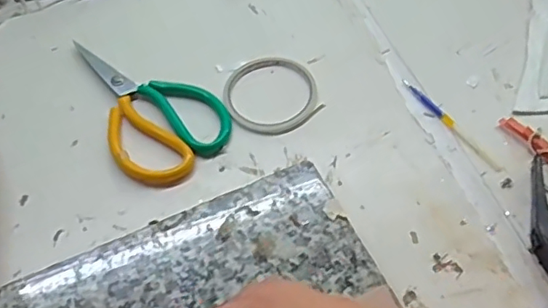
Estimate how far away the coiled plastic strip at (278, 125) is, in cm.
52.4
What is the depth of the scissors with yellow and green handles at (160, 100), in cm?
51.7
